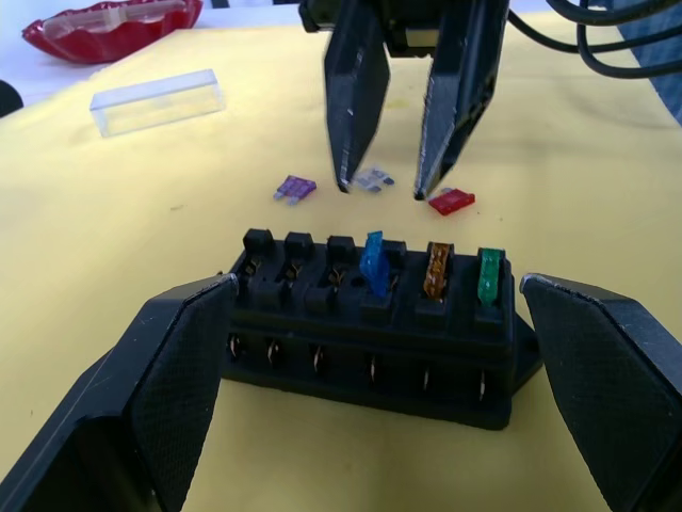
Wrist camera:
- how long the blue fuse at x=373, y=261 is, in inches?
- 0.8 in
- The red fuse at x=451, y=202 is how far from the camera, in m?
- 0.209 m
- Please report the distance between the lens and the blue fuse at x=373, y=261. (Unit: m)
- 0.133 m
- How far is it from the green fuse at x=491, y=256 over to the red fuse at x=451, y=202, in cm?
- 8.6 cm
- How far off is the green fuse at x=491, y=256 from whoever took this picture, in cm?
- 12.7 cm
